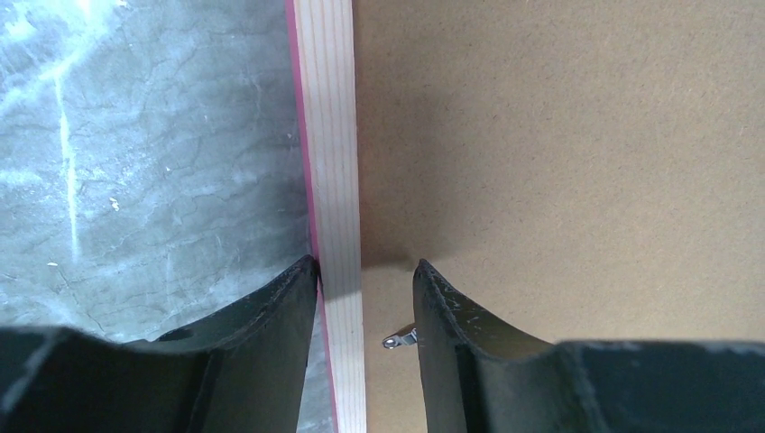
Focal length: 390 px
- Sideways adjustment for the metal clip?
- Roughly 17 millimeters to the right.
